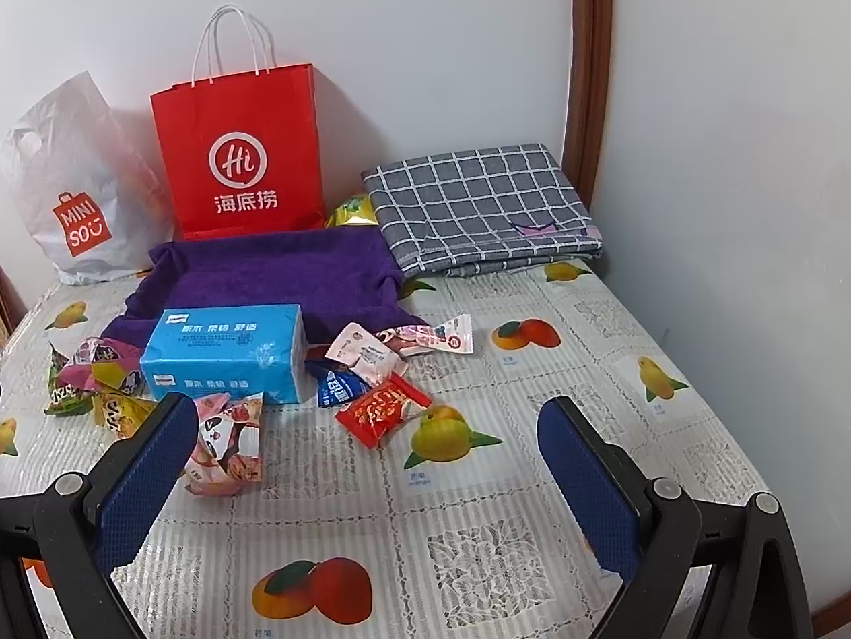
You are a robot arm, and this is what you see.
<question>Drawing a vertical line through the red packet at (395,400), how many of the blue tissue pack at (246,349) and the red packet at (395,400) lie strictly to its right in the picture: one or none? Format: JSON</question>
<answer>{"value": "none"}</answer>
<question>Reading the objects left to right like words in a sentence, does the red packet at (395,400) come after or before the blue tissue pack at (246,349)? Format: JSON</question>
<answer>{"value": "after"}</answer>
